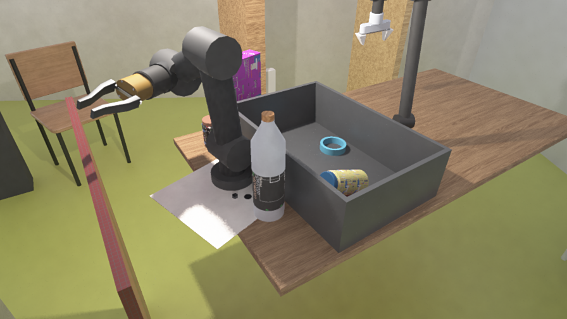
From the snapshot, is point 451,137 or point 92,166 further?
point 451,137

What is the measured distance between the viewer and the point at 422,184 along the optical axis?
0.962m

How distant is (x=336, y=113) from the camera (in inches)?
51.43

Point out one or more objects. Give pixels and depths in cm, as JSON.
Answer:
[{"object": "jar", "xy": [347, 180], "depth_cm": 95.8}, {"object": "bottle", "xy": [268, 169], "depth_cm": 85.5}]

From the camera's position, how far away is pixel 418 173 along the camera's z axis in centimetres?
91.5

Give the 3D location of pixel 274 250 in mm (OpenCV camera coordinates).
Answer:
(-22, 231, 873)

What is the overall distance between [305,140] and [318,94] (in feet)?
0.654

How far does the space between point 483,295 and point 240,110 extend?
5.135ft

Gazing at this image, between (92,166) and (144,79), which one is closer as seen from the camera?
(92,166)

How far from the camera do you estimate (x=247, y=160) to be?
3.415 feet

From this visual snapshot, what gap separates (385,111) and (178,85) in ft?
3.117

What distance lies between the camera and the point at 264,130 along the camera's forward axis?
2.690 feet

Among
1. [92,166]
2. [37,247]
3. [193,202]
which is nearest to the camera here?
[92,166]

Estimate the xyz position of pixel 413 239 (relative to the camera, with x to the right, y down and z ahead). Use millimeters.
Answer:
(782, 481, 2075)

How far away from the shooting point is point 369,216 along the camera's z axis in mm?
871

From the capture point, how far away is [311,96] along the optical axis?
137.4cm

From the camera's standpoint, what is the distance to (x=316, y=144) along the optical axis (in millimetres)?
1290

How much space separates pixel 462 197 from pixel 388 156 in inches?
61.39
